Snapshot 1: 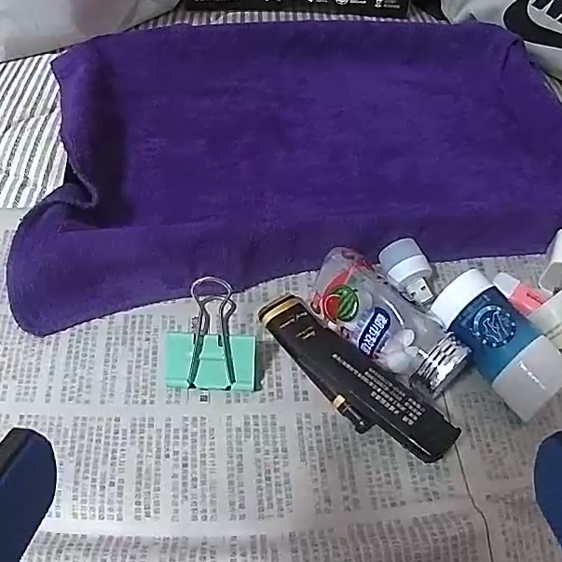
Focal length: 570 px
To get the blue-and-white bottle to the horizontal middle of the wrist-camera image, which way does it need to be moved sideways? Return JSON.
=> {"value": "left"}
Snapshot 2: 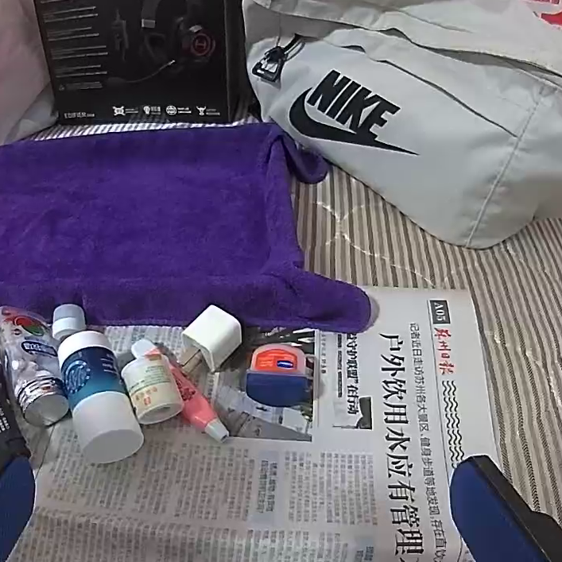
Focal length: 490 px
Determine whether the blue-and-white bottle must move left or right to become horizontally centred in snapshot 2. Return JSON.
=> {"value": "right"}
